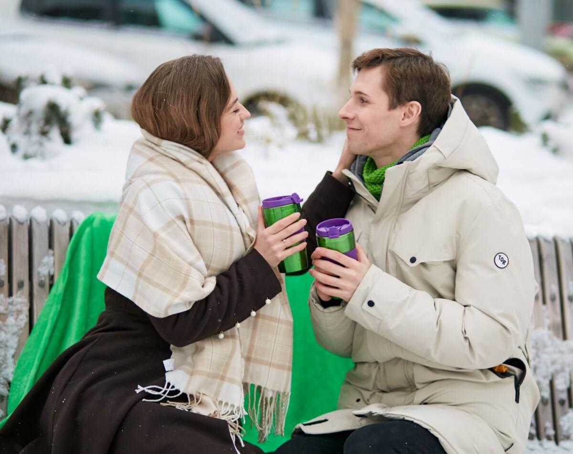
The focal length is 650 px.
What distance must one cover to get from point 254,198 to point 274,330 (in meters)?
0.50

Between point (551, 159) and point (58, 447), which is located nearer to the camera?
point (58, 447)

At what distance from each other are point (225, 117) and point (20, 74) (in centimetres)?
273

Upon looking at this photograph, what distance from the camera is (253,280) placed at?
85.5 inches

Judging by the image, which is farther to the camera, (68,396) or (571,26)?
(571,26)

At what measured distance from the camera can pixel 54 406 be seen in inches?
84.4

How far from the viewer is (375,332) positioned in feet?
7.19

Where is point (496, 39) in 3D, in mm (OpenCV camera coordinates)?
(2690, -2400, 8305)

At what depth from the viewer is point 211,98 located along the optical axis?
7.41 feet

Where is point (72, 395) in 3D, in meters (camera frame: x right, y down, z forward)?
(-0.69, 0.54, 2.09)

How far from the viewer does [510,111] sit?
670 centimetres

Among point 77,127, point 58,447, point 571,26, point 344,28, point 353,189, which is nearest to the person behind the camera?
point 58,447

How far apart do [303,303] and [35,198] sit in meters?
1.39

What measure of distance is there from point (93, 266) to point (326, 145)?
8.15 feet

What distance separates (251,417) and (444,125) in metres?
1.27

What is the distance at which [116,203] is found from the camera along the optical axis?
3.28 meters

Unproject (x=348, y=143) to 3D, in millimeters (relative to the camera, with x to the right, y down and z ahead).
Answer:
(238, -321, 2496)

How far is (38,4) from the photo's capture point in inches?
286

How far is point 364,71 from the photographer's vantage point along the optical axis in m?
2.46

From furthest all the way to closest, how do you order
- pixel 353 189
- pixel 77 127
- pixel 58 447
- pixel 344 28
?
1. pixel 344 28
2. pixel 77 127
3. pixel 353 189
4. pixel 58 447

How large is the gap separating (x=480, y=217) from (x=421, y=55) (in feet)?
2.19

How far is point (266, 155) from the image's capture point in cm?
452

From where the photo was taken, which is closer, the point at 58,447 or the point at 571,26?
the point at 58,447
